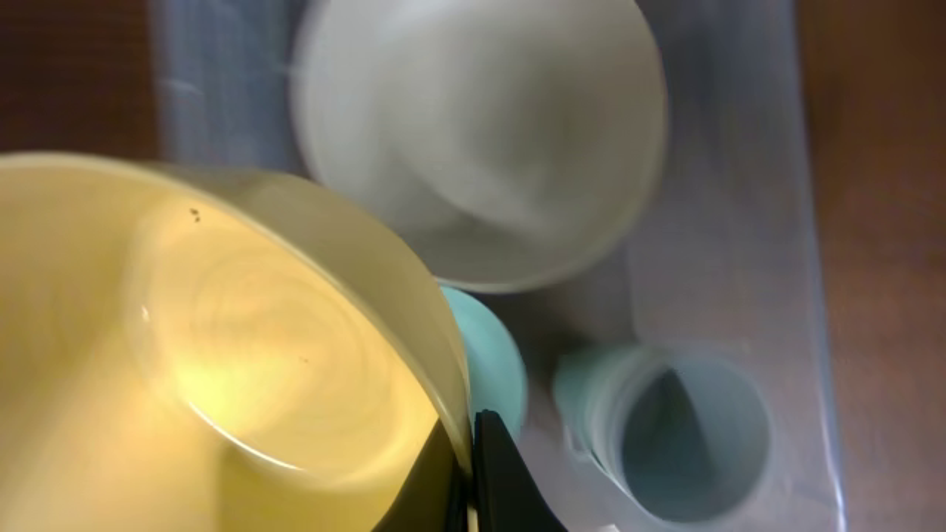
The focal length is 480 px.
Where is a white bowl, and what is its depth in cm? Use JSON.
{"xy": [481, 105], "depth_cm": 31.1}
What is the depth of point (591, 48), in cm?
29.1
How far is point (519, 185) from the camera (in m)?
0.32
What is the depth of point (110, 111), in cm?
30.3
